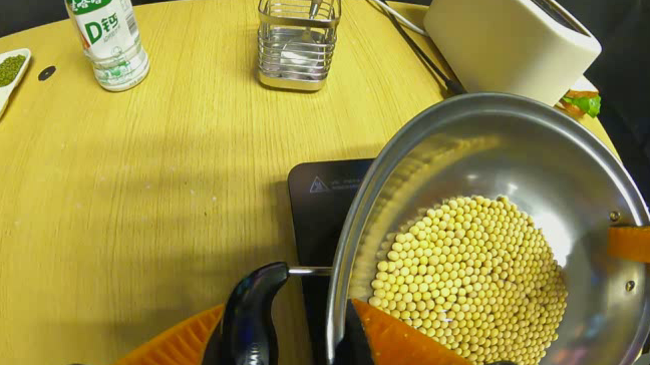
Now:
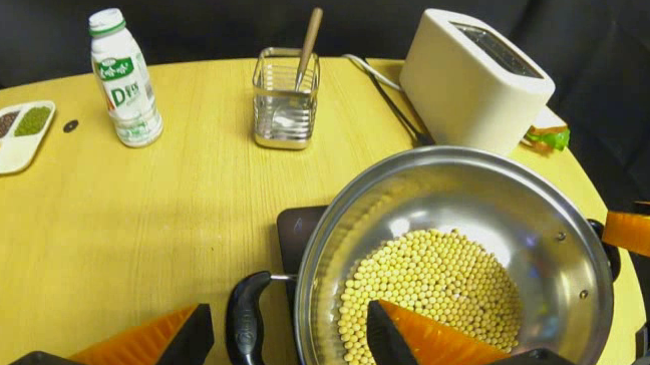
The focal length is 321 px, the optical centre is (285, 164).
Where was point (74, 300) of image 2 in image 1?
[44, 278]
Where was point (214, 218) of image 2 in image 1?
[208, 173]
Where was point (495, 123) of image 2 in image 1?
[541, 76]
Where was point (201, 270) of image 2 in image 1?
[191, 239]
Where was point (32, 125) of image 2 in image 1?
[5, 76]
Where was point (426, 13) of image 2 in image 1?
out of view
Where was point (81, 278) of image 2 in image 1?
[51, 250]
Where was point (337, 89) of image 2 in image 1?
[354, 29]
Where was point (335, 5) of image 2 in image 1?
out of view
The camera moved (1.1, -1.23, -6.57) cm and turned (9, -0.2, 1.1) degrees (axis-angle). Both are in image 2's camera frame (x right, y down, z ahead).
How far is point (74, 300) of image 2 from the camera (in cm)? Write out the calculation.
In image 1: (44, 278)
Lens distortion: too large to triangulate
Estimated depth ≈ 25.1 cm
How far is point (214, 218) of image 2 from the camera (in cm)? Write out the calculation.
In image 1: (208, 173)
Lens distortion: too large to triangulate
Estimated depth ≈ 33.6 cm
